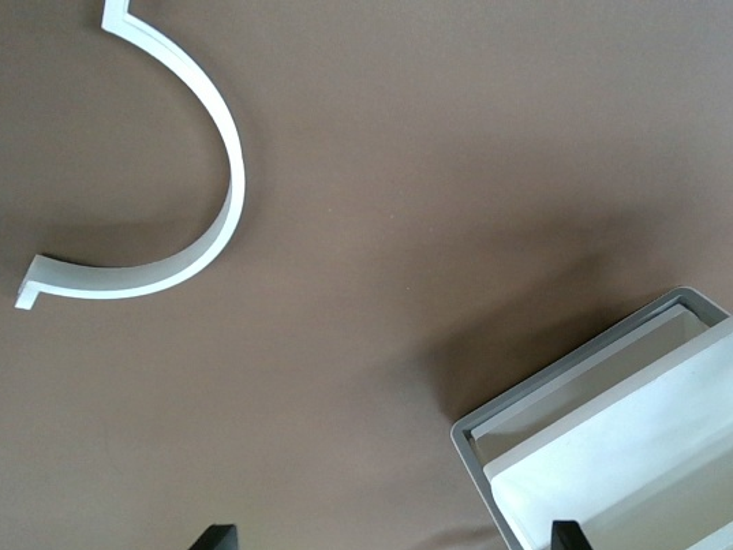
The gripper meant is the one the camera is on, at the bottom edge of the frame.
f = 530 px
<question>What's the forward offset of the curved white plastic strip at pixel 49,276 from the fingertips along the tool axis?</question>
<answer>15 cm in the pointing direction.</answer>
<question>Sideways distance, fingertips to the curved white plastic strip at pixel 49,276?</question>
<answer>Just about 21 cm to the left.</answer>
